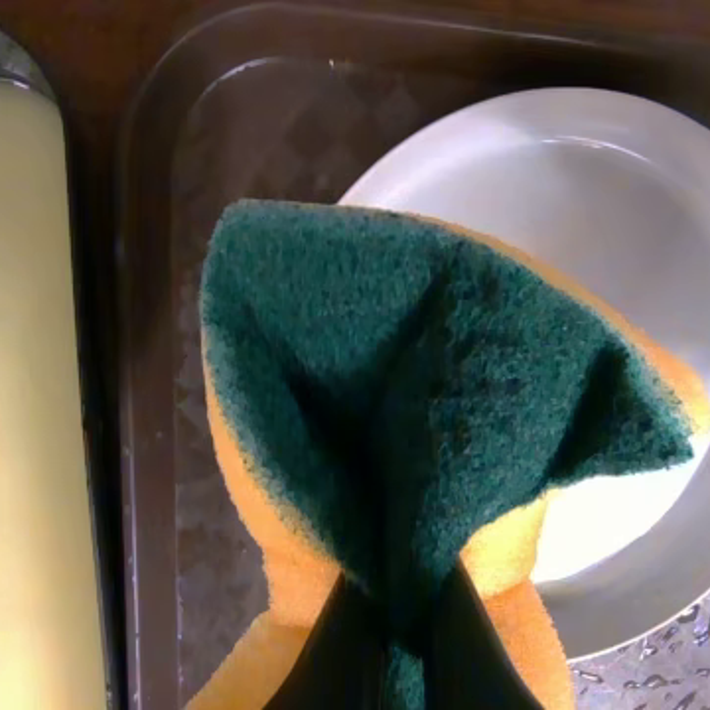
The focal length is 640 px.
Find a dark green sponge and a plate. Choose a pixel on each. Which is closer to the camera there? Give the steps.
Dark green sponge: at (432, 391), depth ≈ 8.5 cm
Plate: at (576, 170), depth ≈ 21.1 cm
Comparison: 8.5 < 21.1
Answer: dark green sponge
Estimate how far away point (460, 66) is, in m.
0.199
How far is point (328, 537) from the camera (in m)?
0.082
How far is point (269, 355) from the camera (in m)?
0.087
